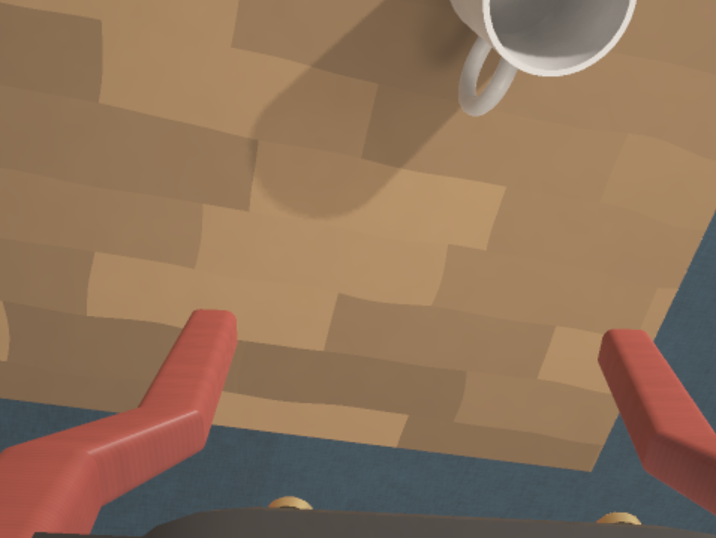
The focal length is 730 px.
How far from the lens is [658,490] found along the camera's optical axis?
1549 millimetres

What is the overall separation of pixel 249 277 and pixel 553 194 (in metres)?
0.212

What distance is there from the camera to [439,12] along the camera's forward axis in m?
0.421

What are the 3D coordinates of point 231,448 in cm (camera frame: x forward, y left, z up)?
(141.1, 24.1, -34.2)

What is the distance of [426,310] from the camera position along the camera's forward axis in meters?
0.519

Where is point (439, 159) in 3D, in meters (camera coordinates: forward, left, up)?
(0.465, -0.053, 0.070)

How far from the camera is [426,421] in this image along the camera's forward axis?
0.568m

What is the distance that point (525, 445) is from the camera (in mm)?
587

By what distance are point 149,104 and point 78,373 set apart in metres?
0.207

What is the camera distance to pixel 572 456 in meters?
0.596

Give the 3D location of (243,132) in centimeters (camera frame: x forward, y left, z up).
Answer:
(44.8, 7.1, 8.4)

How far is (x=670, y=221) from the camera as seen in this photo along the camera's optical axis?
49.8 cm

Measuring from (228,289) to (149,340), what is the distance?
7.0 centimetres

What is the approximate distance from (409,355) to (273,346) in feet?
0.326

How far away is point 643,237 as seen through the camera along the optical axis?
0.503m

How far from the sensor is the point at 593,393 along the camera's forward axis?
1.859ft
